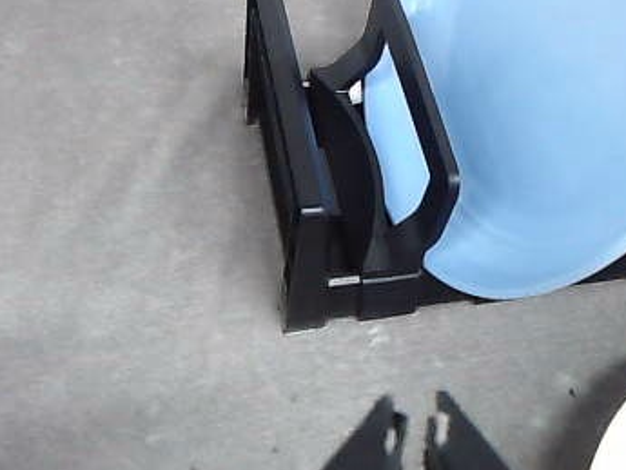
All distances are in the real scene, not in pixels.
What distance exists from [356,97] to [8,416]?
18.7 centimetres

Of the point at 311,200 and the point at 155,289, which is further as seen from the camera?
the point at 155,289

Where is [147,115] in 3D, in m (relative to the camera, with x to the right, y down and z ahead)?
(-0.073, -0.053, 0.378)

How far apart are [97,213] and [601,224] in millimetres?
201

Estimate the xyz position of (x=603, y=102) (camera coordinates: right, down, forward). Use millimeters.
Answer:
(99, -45, 272)

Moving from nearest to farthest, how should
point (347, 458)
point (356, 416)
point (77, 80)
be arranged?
point (347, 458) < point (356, 416) < point (77, 80)

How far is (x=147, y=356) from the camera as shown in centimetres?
31.5

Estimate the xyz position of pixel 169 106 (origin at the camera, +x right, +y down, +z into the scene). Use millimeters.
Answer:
(-64, -58, 382)

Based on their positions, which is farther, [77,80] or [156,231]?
[77,80]

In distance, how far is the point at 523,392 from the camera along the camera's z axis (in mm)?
319

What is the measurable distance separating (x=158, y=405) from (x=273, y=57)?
133 millimetres

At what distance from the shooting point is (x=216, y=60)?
0.40 metres

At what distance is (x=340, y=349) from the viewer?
32.3cm

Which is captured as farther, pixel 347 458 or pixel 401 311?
pixel 401 311

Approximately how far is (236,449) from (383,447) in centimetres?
20.1

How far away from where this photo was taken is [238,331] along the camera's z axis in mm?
324

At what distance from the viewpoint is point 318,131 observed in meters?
0.36

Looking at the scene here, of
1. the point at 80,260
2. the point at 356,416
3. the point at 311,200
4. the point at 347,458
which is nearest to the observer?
the point at 347,458

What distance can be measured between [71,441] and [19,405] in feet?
0.07

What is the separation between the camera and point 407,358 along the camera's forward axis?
12.73 inches

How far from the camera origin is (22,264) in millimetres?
332

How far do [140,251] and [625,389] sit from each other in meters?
0.20

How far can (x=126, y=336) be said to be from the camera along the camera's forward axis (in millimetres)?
319
